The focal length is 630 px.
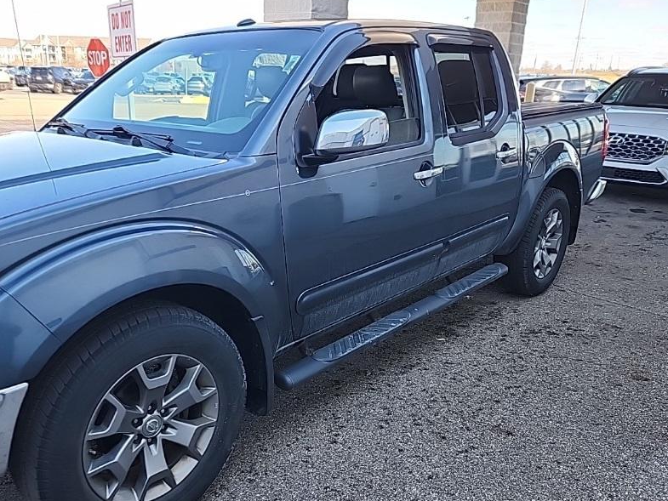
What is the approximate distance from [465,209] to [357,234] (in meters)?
1.03

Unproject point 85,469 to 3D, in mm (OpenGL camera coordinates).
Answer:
(-809, -713, -1997)

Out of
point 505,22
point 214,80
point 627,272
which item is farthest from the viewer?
point 505,22

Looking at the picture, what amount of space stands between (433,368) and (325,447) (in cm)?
108

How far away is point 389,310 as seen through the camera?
181 inches

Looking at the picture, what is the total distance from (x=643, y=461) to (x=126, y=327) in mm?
2362

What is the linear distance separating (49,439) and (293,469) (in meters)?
1.17

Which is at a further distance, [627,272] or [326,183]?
[627,272]

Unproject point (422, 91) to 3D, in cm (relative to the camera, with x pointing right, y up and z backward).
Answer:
(46, 84, -340)

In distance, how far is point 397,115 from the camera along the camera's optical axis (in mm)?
3381

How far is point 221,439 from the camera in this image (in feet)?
8.00

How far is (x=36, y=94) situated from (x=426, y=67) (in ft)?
122

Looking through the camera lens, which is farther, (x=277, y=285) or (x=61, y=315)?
(x=277, y=285)

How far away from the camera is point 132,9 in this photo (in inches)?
263

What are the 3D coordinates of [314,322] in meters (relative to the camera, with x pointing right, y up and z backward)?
(-0.09, -0.34, -2.95)

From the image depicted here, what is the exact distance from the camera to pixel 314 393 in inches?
134

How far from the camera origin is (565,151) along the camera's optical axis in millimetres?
4902

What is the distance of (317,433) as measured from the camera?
302 cm

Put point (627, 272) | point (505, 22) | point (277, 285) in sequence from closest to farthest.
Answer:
1. point (277, 285)
2. point (627, 272)
3. point (505, 22)

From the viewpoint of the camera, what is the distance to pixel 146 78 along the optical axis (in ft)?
11.2

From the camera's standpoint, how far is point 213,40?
11.1 feet

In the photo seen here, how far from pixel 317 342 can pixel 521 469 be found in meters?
1.56
